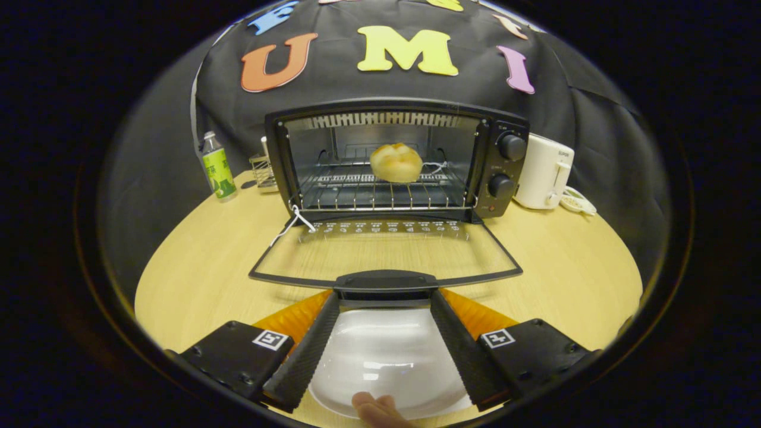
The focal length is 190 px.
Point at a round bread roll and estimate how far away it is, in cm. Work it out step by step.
Pixel: (395, 162)
Edge pixels: (370, 163), (423, 163)
Apparent span = 423 - 370 = 53 px
Physical span ~ 6.3 cm
Depth = focal length * physical span / apparent span = 190 * 6.3 / 53 = 22.6 cm
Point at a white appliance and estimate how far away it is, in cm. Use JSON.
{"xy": [544, 172], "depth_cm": 25.0}
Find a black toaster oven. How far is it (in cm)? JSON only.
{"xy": [502, 166], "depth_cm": 20.4}
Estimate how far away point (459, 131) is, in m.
0.234
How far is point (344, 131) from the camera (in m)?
0.365
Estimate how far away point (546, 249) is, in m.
0.225
